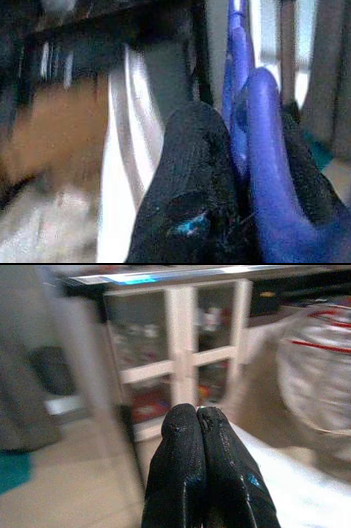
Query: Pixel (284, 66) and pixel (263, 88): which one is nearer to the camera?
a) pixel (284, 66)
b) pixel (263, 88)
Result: b
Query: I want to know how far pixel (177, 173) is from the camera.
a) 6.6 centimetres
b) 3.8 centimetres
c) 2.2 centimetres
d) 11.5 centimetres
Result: a
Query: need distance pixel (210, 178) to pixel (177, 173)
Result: 0.5 centimetres
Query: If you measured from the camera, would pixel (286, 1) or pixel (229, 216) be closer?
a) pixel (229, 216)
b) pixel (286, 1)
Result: a
